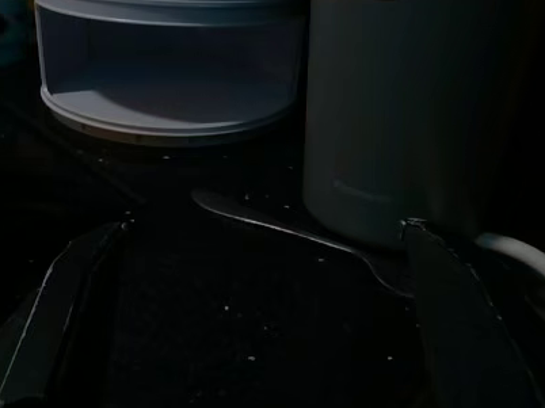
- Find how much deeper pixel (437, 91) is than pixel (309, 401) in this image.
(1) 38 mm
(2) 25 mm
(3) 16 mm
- 1
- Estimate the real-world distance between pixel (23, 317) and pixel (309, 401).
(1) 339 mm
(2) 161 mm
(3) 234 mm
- 2
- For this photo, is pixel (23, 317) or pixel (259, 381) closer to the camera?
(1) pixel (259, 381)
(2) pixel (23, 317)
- 2
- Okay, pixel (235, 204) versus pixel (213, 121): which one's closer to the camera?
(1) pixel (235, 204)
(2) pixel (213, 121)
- 1
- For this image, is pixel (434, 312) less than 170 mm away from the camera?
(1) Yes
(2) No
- 1
